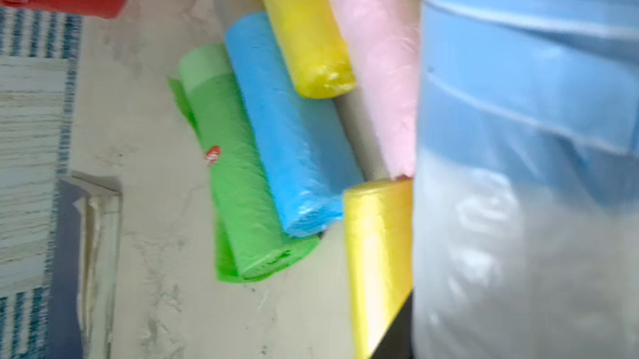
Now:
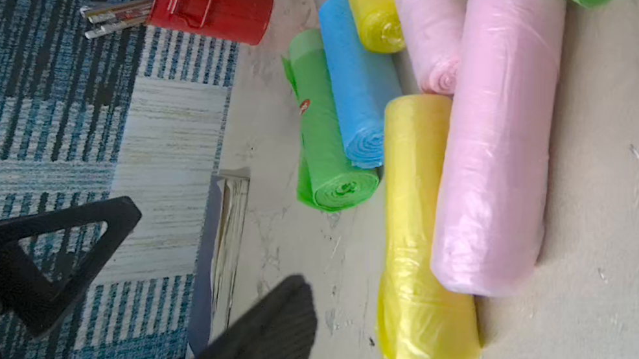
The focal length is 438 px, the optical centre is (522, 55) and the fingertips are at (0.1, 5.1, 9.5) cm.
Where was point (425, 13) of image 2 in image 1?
[400, 95]
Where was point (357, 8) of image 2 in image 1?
[291, 50]
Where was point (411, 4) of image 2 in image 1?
[379, 78]
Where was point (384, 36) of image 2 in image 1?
[328, 85]
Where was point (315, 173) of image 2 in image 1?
[239, 245]
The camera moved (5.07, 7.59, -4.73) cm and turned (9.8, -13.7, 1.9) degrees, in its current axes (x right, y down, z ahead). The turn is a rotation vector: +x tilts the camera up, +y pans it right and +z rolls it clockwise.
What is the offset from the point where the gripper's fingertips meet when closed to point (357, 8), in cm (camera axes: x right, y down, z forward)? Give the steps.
Same point in image 1: (291, 50)
Lens distortion: small
With the camera's turn undone = (291, 50) rotated by (-9.8, 13.7, -1.9) degrees = (411, 128)
Parallax in y = 128 - 8 = 120 px
Pixels from centre = 128 - 55 = 73 px
Depth = (focal length * move down - pixels from centre * move ahead) / parallax = (438 * 7.59 - 73 * (-4.73)) / 120 = (3324.42 - (-345.29)) / 120 = 3669.71 / 120 = 30.6 cm
Right of the camera ≈ -11.5 cm
Down from the camera ≈ -3.1 cm
From the fingertips = (right, down, depth) - fingertips = (-11.5, -3.1, 30.6) - (0.1, 5.1, 9.5) = (-11.6, -8.2, 21.1) cm
Between the fingers? no
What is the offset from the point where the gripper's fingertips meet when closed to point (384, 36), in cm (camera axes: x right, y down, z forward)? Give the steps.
Same point in image 1: (328, 85)
Lens distortion: small
With the camera's turn undone = (328, 85) rotated by (-9.8, 13.7, -1.9) degrees = (442, 162)
Parallax in y = 162 - 36 = 126 px
Pixels from centre = 162 - 55 = 107 px
Depth = (focal length * move down - pixels from centre * move ahead) / parallax = (438 * 7.59 - 107 * (-4.73)) / 126 = (3324.42 - (-506.11)) / 126 = 3830.53 / 126 = 30.4 cm
Right of the camera = (x - centre x) * depth / focal length = (384 - 522) * 30.4 / 438 = -9.6 cm
Down from the camera = (y - centre y) * depth / focal length = (36 - 55) * 30.4 / 438 = -1.3 cm
From the fingertips = (right, down, depth) - fingertips = (-9.6, -1.3, 30.4) - (0.1, 5.1, 9.5) = (-9.7, -6.4, 20.9) cm
Between the fingers? no
